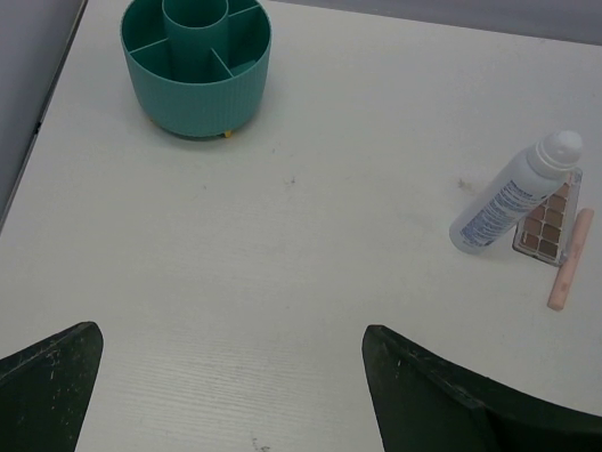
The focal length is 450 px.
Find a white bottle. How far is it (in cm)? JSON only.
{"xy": [535, 174], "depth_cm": 34.4}
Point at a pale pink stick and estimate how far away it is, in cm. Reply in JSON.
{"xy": [563, 280], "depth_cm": 44.4}
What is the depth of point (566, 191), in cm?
48.9
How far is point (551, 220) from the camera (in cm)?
47.3
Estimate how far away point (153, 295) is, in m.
0.43
